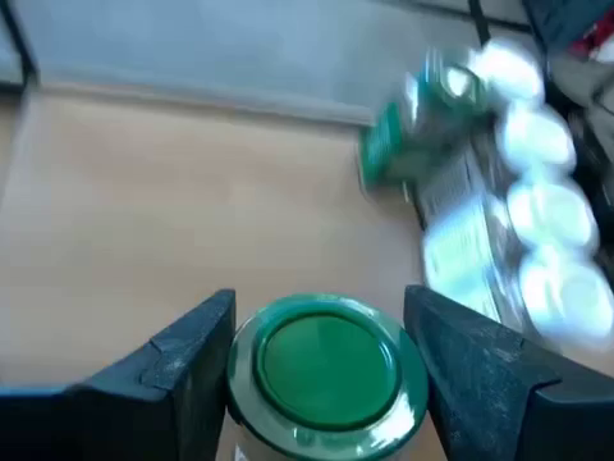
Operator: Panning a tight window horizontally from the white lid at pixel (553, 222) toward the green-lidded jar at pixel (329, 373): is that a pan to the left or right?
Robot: left
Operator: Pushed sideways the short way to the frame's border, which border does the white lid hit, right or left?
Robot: right
